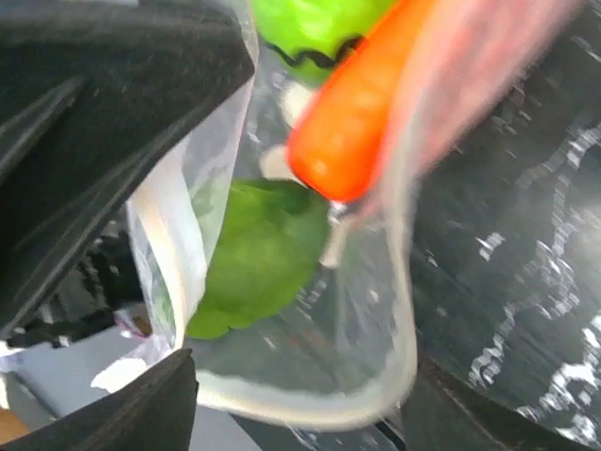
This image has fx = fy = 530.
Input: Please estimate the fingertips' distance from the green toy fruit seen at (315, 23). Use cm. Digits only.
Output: 15.6
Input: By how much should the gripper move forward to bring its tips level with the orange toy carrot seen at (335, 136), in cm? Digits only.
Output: 10.0
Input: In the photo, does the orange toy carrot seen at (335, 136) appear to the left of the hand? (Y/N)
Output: N
